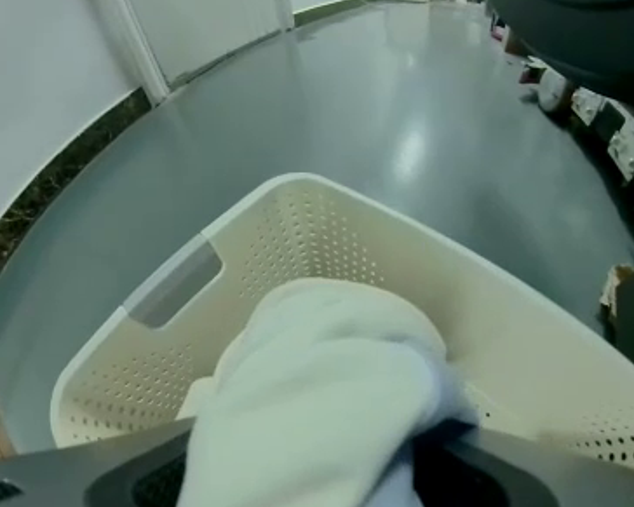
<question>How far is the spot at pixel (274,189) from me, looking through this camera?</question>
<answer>Its depth is about 7.8 inches.</answer>
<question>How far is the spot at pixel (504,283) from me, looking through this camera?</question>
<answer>Its depth is about 5.0 inches.</answer>
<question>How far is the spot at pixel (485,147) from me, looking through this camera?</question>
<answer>Its depth is about 18.1 inches.</answer>
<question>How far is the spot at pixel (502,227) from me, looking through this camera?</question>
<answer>Its depth is about 13.4 inches.</answer>
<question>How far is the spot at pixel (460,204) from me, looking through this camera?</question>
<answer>Its depth is about 14.7 inches.</answer>
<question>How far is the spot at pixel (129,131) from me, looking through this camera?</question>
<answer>Its depth is about 29.6 inches.</answer>
